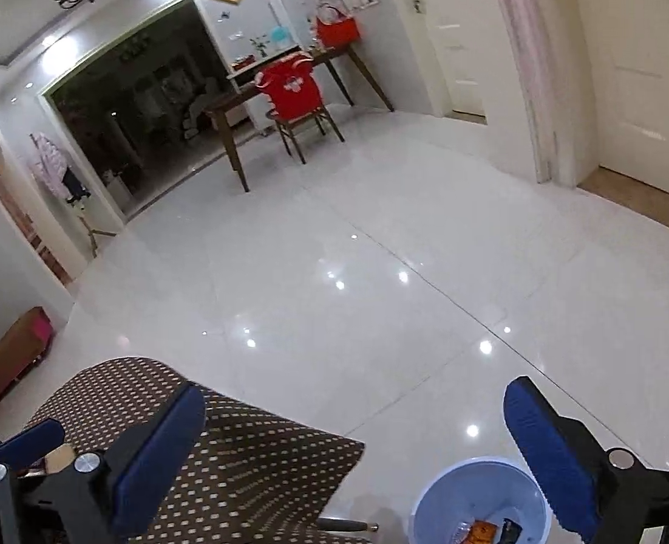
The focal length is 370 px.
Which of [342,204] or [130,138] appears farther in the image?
[130,138]

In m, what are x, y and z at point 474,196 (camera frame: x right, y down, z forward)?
(0.647, -0.357, 1.641)

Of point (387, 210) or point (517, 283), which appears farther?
point (387, 210)

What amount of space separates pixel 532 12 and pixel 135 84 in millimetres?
4866

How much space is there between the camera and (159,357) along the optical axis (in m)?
1.693

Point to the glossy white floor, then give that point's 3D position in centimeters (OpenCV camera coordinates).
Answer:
[353, 298], at (7.4, 10.0, 144.8)

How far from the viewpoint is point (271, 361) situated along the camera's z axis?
4.489ft

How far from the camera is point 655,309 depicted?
82.5 cm

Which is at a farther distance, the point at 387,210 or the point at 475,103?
the point at 475,103

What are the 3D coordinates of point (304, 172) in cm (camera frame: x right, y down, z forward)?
(-22.3, -72.3, 268.3)

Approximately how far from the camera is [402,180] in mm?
2011

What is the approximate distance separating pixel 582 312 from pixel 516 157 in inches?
34.58

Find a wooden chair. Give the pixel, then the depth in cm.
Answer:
(302,106), 262.3 cm

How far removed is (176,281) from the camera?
2.235 meters

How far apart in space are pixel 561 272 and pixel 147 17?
4623mm

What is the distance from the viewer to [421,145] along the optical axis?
7.496ft

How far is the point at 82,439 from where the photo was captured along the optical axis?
343mm

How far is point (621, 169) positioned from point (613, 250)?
545 millimetres

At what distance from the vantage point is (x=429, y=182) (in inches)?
74.42

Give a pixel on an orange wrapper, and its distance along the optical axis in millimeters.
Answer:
(476,541), 608 millimeters
